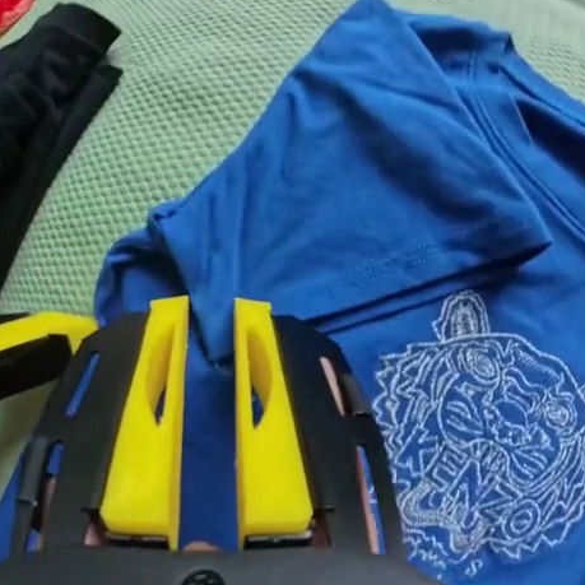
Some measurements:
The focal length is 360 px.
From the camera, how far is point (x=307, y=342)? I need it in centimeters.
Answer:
10 centimeters
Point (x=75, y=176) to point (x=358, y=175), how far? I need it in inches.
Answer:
7 inches
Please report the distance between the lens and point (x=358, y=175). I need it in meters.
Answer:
0.17 meters
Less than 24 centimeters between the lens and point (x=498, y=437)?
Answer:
Yes
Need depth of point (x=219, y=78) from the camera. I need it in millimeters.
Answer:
199 millimeters
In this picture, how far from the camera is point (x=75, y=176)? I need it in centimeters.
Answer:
20 centimeters
